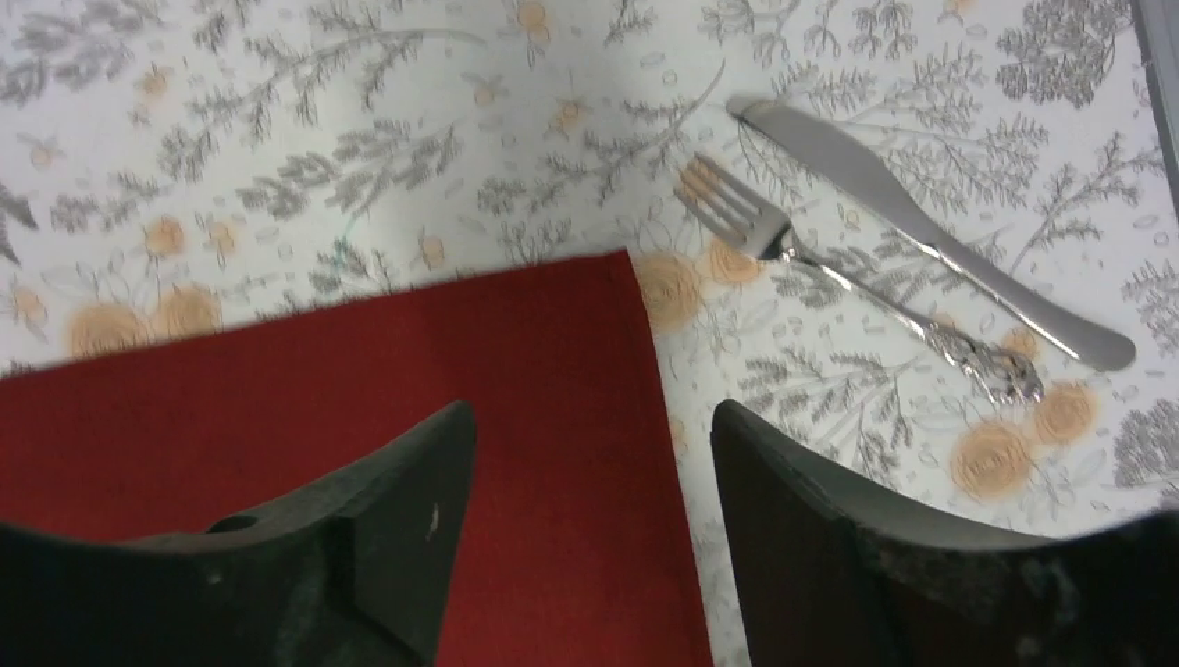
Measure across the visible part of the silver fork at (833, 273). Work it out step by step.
Physical span ≈ 20.3 cm
Edges: (681, 178), (1037, 401)
Span in the image = √((1037 − 681)² + (401 − 178)²) = 420 px
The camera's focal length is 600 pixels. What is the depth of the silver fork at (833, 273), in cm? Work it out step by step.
Distance from the camera = focal length × physical span ÷ span in the image = 600 × 20.3 ÷ 420 = 29.0 cm
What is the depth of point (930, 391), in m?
0.287
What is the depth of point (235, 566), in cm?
5.3
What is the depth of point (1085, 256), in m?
0.281
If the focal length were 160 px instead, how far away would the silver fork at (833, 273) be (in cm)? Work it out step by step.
Distance from the camera = focal length × physical span ÷ span in the image = 160 × 20.3 ÷ 420 = 7.7 cm
